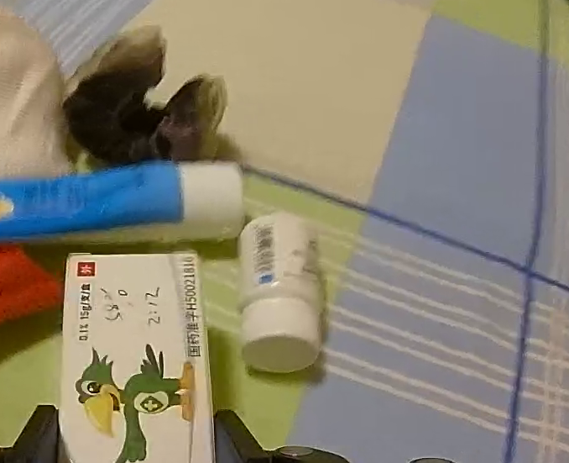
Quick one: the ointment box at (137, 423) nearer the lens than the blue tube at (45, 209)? yes
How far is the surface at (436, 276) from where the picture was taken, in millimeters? 241 millimeters
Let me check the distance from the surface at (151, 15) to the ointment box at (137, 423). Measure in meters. 0.255 meters
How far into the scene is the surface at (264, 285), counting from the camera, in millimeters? 196 millimeters
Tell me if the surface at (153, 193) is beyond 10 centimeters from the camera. yes
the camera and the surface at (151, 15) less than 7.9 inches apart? no
